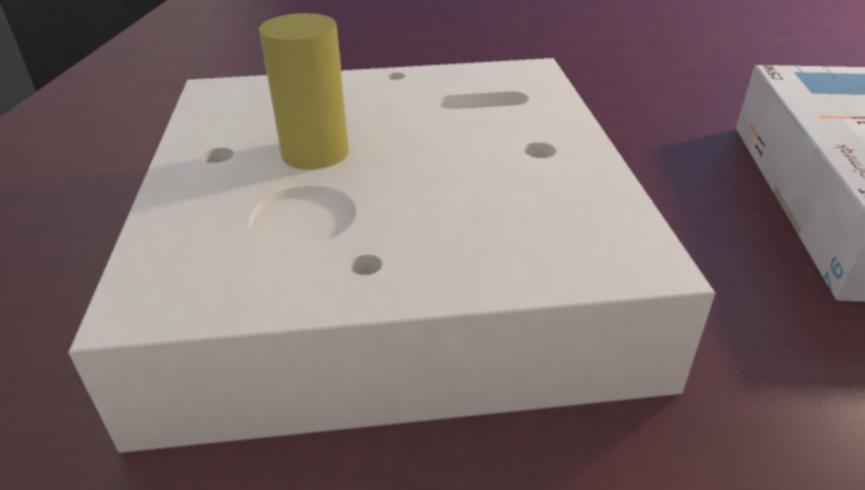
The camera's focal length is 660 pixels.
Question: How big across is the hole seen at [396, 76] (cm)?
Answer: roughly 0.9 centimetres

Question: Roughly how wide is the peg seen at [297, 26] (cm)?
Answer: roughly 2.7 centimetres

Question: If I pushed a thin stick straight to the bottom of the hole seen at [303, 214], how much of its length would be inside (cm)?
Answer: roughly 0.3 centimetres

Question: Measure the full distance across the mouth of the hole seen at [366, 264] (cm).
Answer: roughly 1.0 centimetres

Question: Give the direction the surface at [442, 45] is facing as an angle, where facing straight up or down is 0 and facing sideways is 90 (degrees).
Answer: roughly 0°

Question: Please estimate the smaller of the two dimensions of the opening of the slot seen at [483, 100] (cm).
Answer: roughly 1.5 centimetres

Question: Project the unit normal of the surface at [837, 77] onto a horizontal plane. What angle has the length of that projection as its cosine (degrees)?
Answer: roughly 90°

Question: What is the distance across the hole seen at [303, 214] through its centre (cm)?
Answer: roughly 3.8 centimetres

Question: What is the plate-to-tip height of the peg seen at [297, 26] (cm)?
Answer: roughly 5.2 centimetres

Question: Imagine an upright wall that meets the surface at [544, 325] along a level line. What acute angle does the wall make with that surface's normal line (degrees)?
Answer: roughly 90°

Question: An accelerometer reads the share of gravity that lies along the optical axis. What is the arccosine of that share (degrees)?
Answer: roughly 53°

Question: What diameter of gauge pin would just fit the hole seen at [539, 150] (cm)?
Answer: roughly 1.3 centimetres

